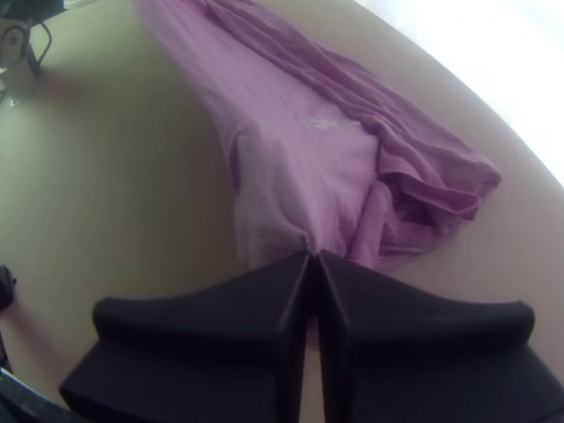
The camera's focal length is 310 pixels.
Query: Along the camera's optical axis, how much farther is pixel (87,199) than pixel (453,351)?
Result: The depth offset of pixel (87,199) relative to pixel (453,351) is 0.248 m.
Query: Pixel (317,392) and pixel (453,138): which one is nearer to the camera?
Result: Of pixel (317,392) and pixel (453,138), the camera is closer to pixel (317,392).
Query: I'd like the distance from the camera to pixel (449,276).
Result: The camera sees pixel (449,276) at a depth of 0.281 m.
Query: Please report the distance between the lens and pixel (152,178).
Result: Pixel (152,178) has a depth from the camera of 0.306 m.
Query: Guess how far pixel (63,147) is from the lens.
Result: In camera coordinates, pixel (63,147) has a depth of 0.312 m.
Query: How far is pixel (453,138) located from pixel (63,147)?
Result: The distance of pixel (453,138) from pixel (63,147) is about 0.491 m.
